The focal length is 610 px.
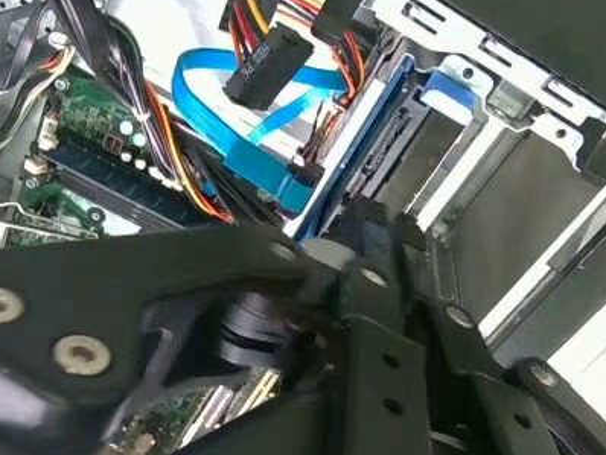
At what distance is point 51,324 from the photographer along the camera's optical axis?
7.6 centimetres

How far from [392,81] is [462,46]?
0.035 m

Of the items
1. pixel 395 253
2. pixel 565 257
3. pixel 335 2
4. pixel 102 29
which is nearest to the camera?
pixel 395 253

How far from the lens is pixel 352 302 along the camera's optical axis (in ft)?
0.358

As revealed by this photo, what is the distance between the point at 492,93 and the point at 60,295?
154 mm

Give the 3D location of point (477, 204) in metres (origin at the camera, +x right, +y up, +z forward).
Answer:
(0.103, 0.013, 0.354)

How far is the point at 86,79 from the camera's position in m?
0.363

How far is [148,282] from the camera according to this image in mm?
92

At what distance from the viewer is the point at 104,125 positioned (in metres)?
0.368

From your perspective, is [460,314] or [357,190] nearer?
[460,314]

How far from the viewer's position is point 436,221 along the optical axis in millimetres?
383

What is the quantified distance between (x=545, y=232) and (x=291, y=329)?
0.174m

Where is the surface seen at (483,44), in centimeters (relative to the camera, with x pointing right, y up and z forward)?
(5.1, 5.1, 17.1)

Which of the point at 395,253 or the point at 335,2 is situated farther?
the point at 335,2

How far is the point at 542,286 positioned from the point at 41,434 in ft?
0.576

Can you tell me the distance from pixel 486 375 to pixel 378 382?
36 mm

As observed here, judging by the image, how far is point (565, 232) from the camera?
0.195m

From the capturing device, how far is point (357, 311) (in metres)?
0.107

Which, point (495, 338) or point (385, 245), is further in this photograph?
point (495, 338)

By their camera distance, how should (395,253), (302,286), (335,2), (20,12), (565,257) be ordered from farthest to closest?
(20,12)
(565,257)
(335,2)
(395,253)
(302,286)

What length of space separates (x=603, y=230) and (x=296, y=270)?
0.405ft

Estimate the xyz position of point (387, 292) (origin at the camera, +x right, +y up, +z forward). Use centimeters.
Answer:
(1.7, -1.3, 12.1)

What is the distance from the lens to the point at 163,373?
103mm
